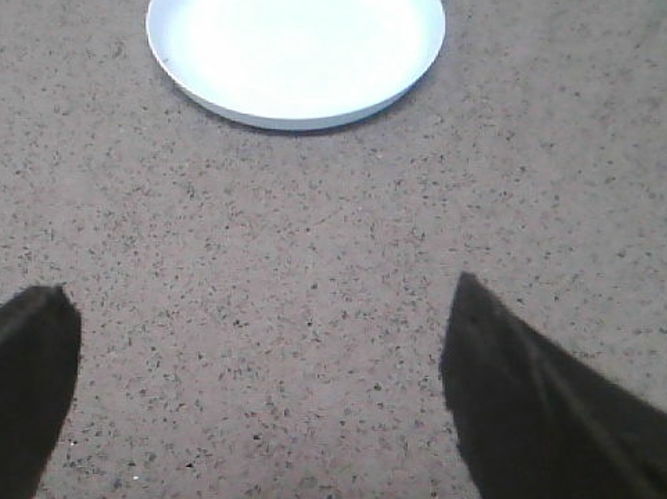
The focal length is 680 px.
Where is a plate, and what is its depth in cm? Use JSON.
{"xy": [291, 29], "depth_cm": 44.4}
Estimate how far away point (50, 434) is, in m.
0.099
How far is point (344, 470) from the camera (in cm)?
27.2
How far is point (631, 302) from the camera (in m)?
0.316
